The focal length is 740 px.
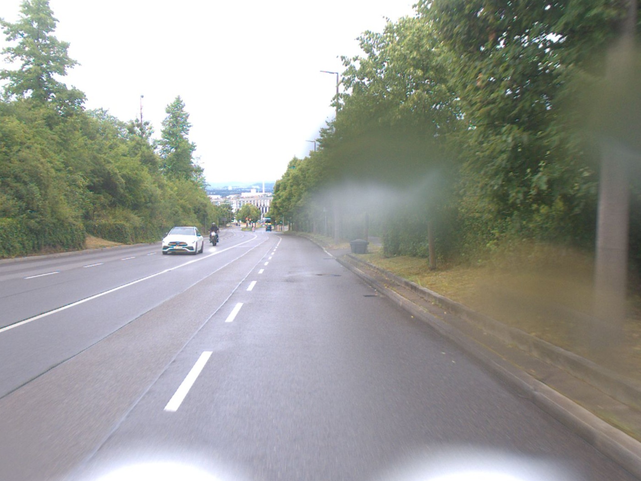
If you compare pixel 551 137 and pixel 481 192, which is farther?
pixel 481 192

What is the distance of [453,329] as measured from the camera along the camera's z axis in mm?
10842

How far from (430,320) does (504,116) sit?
3782mm

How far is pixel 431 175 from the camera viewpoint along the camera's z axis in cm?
1776

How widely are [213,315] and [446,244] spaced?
9916 millimetres

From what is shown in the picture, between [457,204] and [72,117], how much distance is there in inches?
1333

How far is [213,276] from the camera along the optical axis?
23113 millimetres

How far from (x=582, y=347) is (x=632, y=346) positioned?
0.47 m

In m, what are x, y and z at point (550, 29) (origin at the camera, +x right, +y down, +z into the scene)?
(2.39, -2.09, 7.71)

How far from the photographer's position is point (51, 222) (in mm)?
33864

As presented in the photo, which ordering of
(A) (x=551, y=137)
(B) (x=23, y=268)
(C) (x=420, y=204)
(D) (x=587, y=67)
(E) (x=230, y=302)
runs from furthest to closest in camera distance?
1. (B) (x=23, y=268)
2. (C) (x=420, y=204)
3. (E) (x=230, y=302)
4. (A) (x=551, y=137)
5. (D) (x=587, y=67)

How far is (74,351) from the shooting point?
9.18 metres

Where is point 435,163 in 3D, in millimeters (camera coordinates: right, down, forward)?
(2975, -1906, 19249)

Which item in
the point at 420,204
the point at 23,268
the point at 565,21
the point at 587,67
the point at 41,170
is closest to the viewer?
the point at 565,21

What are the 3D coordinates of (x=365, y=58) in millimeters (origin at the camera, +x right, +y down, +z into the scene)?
(1134, -4354, 18508)

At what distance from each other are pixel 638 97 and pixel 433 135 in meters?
12.1

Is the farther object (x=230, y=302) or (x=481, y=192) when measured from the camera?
(x=230, y=302)

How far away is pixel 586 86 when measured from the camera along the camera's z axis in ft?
24.2

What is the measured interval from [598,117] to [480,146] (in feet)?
5.18

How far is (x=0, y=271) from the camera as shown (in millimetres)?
24051

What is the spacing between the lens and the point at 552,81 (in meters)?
8.62

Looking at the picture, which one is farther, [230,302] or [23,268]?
[23,268]

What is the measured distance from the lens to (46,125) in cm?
4147
